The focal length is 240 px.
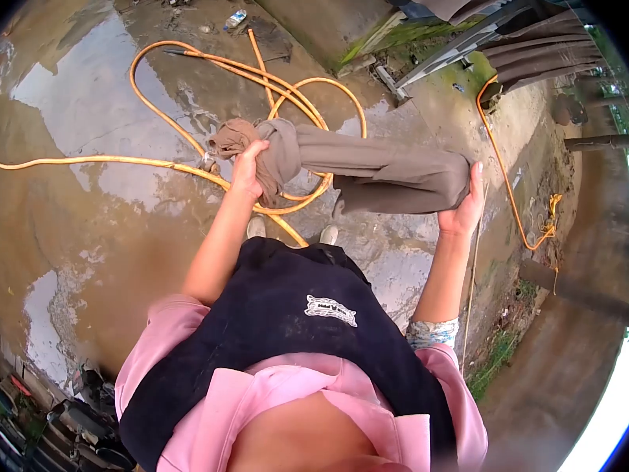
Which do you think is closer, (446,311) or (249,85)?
(446,311)

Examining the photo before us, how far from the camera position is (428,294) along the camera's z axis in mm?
368

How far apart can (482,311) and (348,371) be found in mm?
2598

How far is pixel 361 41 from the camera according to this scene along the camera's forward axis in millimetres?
903

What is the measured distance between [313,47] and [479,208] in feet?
4.621

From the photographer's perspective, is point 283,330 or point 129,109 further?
point 129,109

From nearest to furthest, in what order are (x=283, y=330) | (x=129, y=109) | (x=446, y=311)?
(x=283, y=330) → (x=446, y=311) → (x=129, y=109)

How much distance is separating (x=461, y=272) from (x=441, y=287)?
0.137 ft

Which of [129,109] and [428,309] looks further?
[129,109]

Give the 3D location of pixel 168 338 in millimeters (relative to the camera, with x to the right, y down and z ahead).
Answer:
(-157, 109, 209)

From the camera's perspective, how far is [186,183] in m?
1.167

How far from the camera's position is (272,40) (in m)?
1.136

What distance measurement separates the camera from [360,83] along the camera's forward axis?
4.404 ft

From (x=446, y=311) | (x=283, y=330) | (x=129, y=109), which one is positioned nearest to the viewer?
(x=283, y=330)

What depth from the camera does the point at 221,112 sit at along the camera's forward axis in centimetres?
114.6

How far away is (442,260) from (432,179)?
0.413ft

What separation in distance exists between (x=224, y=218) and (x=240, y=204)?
0.121 ft

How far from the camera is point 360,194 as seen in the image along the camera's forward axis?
0.520 m

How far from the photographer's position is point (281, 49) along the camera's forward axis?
3.812ft

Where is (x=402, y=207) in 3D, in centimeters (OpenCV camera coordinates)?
(16.2, -5.3, 42.0)

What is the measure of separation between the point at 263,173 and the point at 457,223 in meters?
0.344

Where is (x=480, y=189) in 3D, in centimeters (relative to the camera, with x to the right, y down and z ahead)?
(24.2, -7.0, 28.7)

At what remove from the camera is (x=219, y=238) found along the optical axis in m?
0.384
